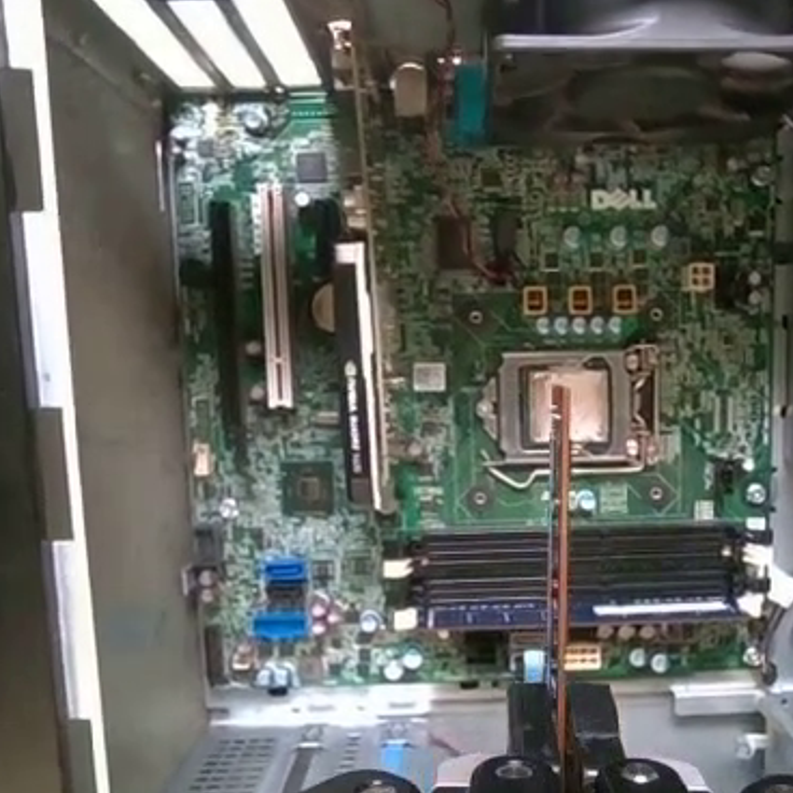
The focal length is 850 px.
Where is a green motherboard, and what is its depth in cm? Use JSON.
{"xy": [597, 270], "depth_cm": 35.1}
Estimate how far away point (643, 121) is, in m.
0.277
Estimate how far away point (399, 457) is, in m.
0.356
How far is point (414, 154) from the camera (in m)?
0.343
